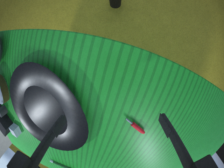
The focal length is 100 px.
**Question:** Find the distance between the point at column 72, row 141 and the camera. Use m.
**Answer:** It's roughly 0.184 meters from the lens.

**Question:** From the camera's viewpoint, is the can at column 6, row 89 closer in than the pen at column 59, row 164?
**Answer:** yep

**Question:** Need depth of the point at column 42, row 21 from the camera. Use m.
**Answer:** Depth: 0.644 meters.

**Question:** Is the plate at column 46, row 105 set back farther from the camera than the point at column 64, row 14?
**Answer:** nope

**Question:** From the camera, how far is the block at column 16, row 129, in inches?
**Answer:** The block at column 16, row 129 sits about 7.8 inches away.

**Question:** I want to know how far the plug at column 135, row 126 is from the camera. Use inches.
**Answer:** I'd say 6.5 inches.

